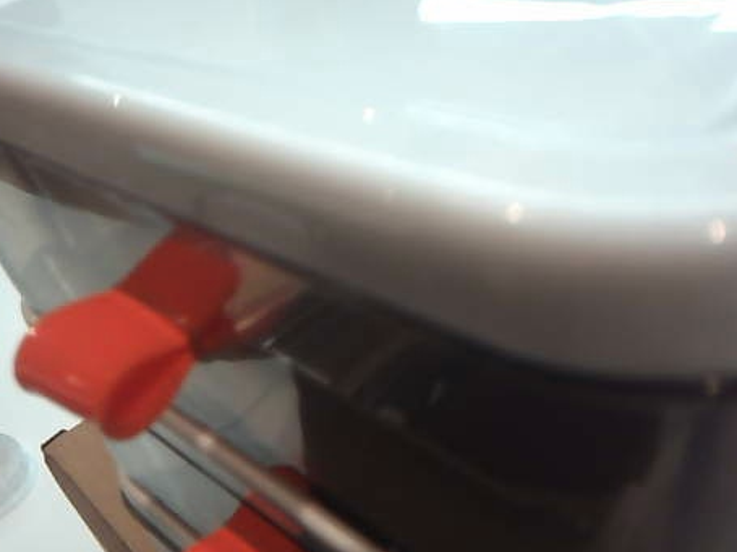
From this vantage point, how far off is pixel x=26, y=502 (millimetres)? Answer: around 344 millimetres
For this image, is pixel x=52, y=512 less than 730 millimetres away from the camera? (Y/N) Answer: Y
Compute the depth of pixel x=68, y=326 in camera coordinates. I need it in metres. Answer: around 0.091 metres
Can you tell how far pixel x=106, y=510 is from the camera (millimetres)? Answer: around 222 millimetres
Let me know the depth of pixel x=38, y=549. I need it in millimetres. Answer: around 320 millimetres
